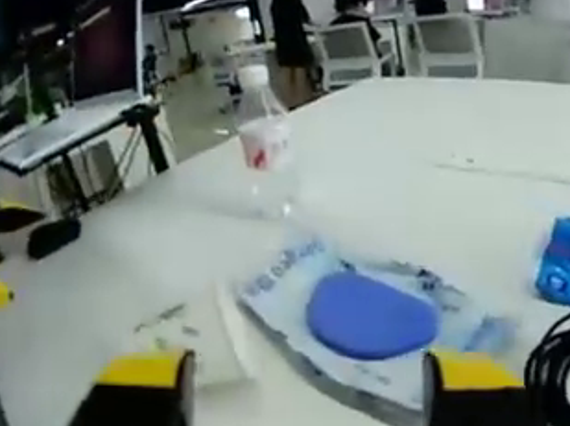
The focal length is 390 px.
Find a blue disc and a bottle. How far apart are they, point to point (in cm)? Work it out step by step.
Blue disc: pixel (368, 321), depth ~ 26.5 cm
Bottle: pixel (264, 133), depth ~ 42.2 cm
Gap in the image plane ~ 17.9 cm
Depth gap = 42.2 - 26.5 = 15.7 cm
Distance = sqrt(gap in the image plane**2 + depth gap**2) = sqrt(17.9**2 + 15.7**2) = 23.8 cm
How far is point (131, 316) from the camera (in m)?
0.328
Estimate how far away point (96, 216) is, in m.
0.572
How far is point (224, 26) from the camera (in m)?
5.515
